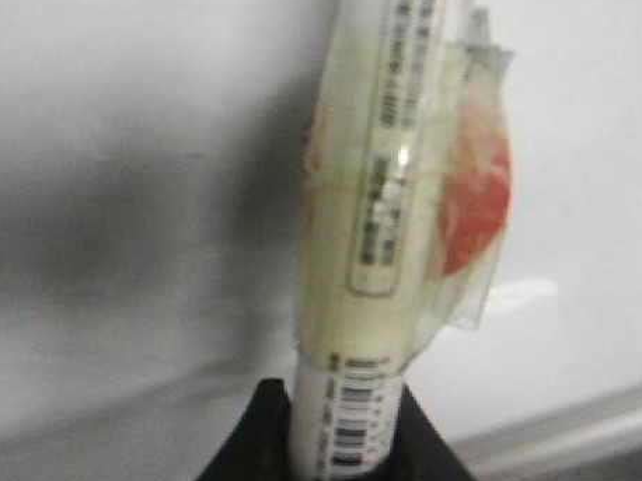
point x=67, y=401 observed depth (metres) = 0.138
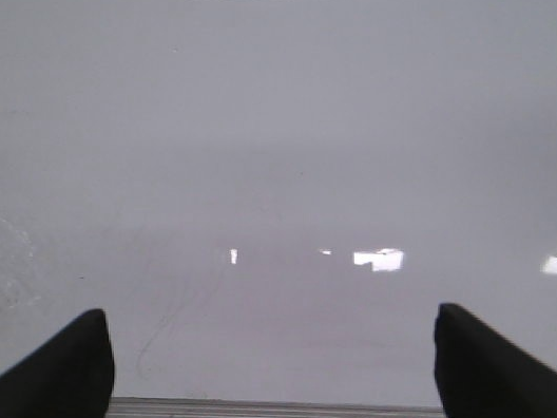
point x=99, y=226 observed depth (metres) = 0.304
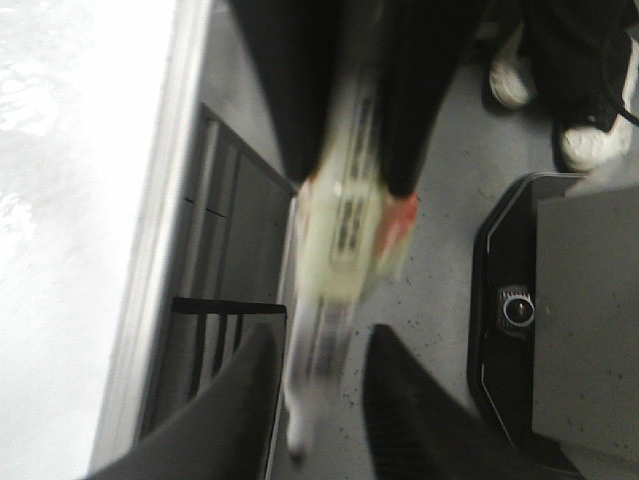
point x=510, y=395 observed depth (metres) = 0.835
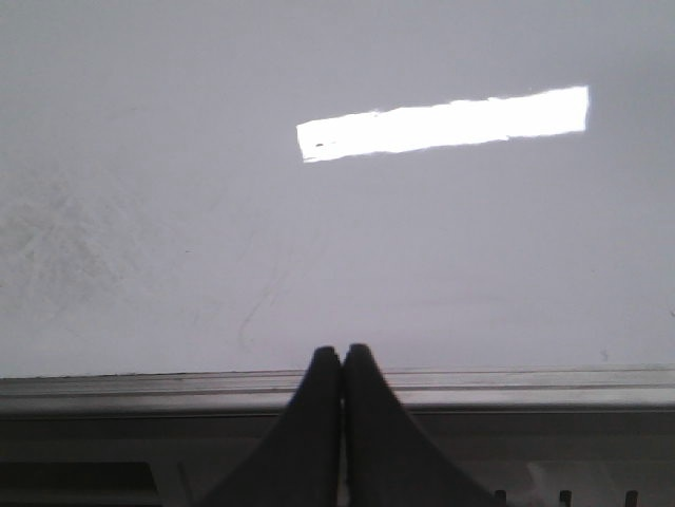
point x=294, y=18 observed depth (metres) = 0.331
